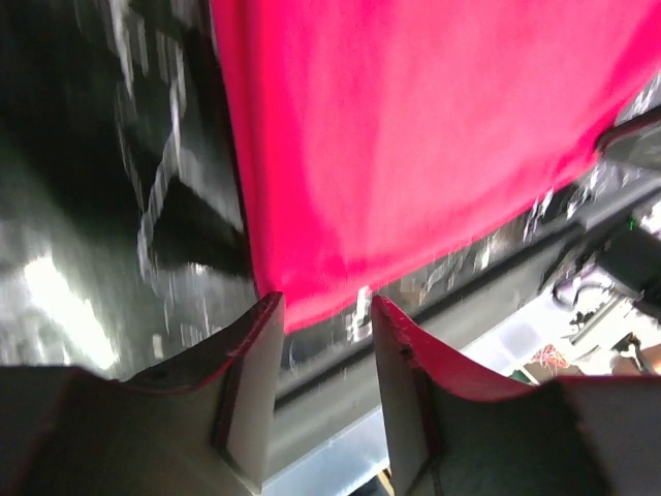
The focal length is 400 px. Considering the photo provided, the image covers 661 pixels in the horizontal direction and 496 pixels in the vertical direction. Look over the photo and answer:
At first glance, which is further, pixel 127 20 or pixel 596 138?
pixel 596 138

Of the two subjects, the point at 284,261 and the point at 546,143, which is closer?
the point at 284,261

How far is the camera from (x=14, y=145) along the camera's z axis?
7.8cm

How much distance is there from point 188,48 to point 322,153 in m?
0.044

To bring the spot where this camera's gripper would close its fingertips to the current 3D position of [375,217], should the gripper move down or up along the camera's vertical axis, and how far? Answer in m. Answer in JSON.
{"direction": "up", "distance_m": 0.032}

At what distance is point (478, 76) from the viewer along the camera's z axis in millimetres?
129

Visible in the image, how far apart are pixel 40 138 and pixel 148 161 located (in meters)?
0.022

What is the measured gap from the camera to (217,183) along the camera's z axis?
0.367ft

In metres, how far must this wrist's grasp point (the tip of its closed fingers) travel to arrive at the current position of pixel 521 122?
0.106

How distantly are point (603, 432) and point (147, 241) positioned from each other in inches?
4.30

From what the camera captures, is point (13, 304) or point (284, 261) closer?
point (13, 304)

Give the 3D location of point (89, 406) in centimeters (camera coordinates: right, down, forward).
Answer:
(-2.2, 1.4, 3.7)

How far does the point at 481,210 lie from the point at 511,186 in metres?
0.019

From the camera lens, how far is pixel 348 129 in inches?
4.48

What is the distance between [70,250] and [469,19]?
12.3 centimetres

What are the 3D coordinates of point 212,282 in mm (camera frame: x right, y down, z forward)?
(-41, 11, 137)

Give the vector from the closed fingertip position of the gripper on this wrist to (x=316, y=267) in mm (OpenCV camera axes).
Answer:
(-4, -14, 2)

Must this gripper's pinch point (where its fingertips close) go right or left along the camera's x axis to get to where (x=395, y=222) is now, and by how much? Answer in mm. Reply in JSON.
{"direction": "right", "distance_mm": 27}

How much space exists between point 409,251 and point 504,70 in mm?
80

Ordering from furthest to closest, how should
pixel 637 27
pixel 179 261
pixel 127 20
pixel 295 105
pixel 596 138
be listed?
pixel 596 138, pixel 637 27, pixel 179 261, pixel 295 105, pixel 127 20

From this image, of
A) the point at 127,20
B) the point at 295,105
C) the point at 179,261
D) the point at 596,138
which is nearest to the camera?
the point at 127,20

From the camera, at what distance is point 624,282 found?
1.374 feet

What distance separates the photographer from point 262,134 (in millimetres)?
100

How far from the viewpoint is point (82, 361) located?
12.7cm

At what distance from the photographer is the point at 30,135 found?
79mm

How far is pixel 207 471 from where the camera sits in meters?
0.067

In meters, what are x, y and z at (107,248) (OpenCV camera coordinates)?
(-0.059, -0.001, 0.105)
